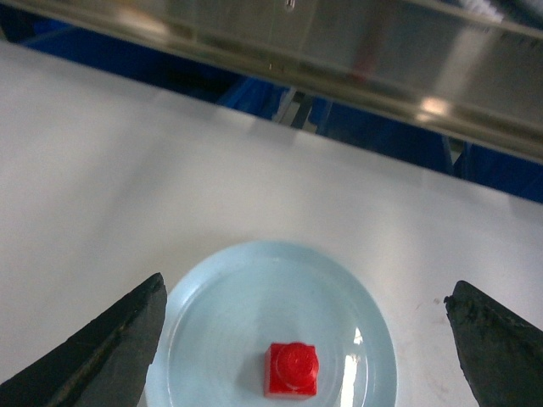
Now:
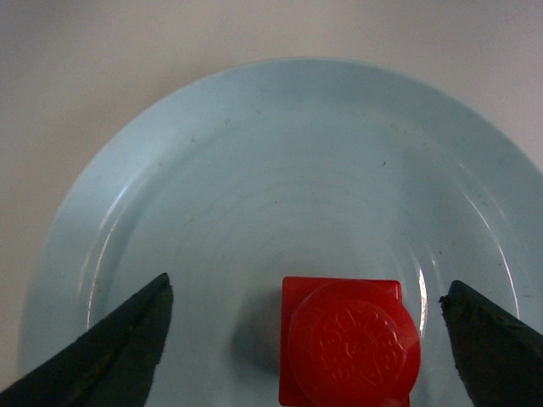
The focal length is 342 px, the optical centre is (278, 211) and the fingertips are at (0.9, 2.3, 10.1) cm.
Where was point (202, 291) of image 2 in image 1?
[224, 352]
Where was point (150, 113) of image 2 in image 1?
[203, 262]
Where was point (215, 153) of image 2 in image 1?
[231, 281]
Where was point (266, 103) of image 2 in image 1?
[258, 258]
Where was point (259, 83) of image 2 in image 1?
[255, 250]
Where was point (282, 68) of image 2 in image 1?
[267, 244]
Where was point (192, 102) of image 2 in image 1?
[222, 256]
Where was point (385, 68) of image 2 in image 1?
[315, 248]
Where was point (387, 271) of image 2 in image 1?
[312, 344]
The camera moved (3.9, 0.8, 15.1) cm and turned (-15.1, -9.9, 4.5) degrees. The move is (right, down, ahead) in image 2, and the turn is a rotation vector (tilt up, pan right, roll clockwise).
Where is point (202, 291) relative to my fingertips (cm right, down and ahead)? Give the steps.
Same point in image 1: (224, 352)
Lens distortion: small
With the camera's turn undone = (224, 352) rotated by (15.1, 9.9, -4.5) degrees = (292, 255)
Shift in x = 292 - 202 = 90 px
Pixels from centre = 292 - 278 = 14 px
Depth = (focal length * move right - pixels from centre * move ahead) / shift = (342 * 3.9 - 14 * 15.1) / 90 = (1333.8 - 211.4) / 90 = 1122.4 / 90 = 12.5 cm
Right of the camera = (x - centre x) * depth / focal length = (202 - 278) * 12.5 / 342 = -2.8 cm
Down from the camera = (y - centre y) * depth / focal length = (291 - 211) * 12.5 / 342 = 2.9 cm
From the fingertips = (right, down, depth) - fingertips = (-2.8, 2.9, 12.5) - (0.9, 2.3, 10.1) = (-3.7, 0.6, 2.4) cm
Is that point where the fingertips would close? no
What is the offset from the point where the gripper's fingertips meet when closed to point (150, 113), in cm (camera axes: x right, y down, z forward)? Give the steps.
Same point in image 1: (203, 262)
Lens distortion: small
With the camera's turn undone = (203, 262) rotated by (15.1, 9.9, -4.5) degrees = (264, 174)
Shift in x = 264 - 150 = 114 px
Pixels from centre = 264 - 278 = -14 px
Depth = (focal length * move right - pixels from centre * move ahead) / shift = (342 * 3.9 - (-14) * 15.1) / 114 = (1333.8 - (-211.4)) / 114 = 1545.2 / 114 = 13.6 cm
Right of the camera = (x - centre x) * depth / focal length = (150 - 278) * 13.6 / 342 = -5.1 cm
Down from the camera = (y - centre y) * depth / focal length = (113 - 211) * 13.6 / 342 = -3.9 cm
From the fingertips = (right, down, depth) - fingertips = (-5.1, -3.9, 13.6) - (0.9, 2.3, 10.1) = (-6.0, -6.2, 3.5) cm
Is that point where the fingertips would close? no
